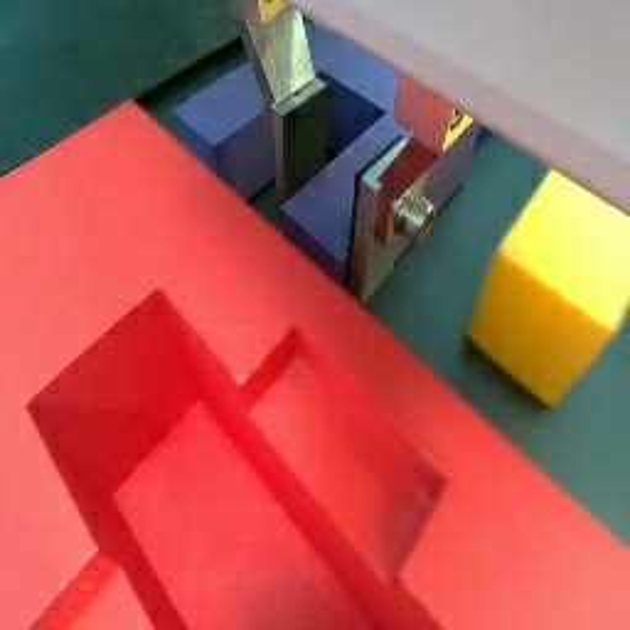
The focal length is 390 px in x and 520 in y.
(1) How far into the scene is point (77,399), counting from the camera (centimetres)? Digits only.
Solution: 9.2
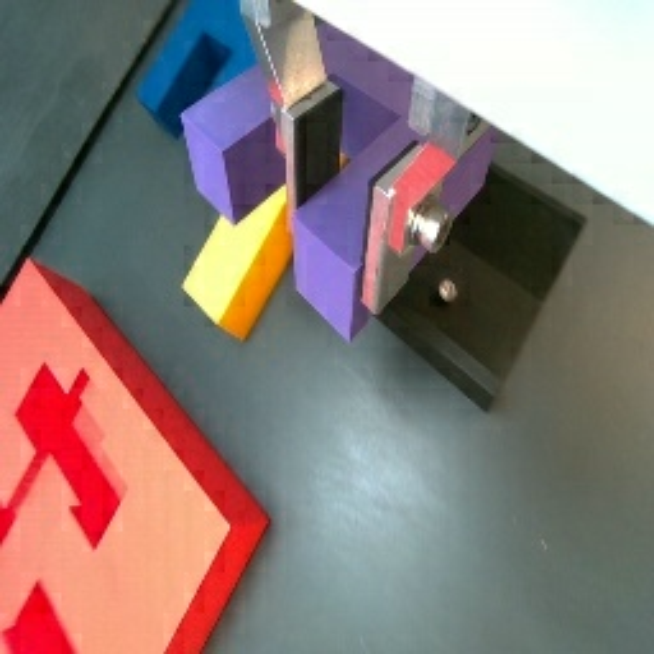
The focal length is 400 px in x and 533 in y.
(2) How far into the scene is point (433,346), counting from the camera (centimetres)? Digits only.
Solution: 20.1
